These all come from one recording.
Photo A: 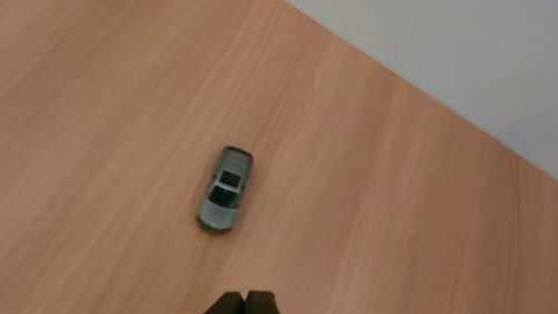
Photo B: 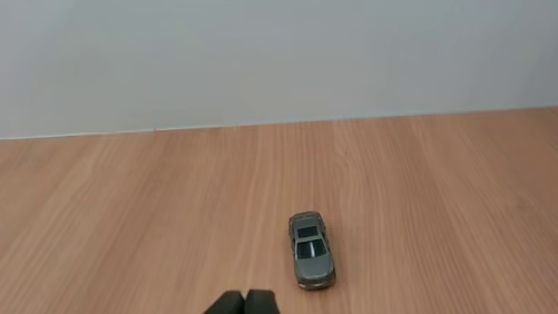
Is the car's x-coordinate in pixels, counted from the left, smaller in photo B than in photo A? No.
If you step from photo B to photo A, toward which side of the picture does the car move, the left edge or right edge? Left edge.
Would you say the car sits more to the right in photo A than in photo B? No.
